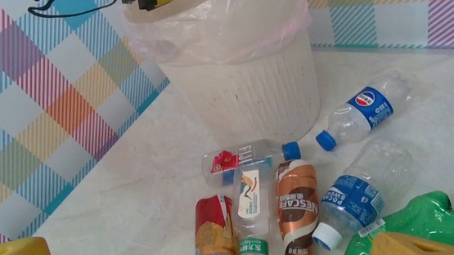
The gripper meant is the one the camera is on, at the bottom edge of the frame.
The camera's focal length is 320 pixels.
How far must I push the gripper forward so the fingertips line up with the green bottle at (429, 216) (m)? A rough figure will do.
roughly 0.19 meters

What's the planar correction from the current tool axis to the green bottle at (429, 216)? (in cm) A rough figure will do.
23 centimeters right, then 15 centimeters down

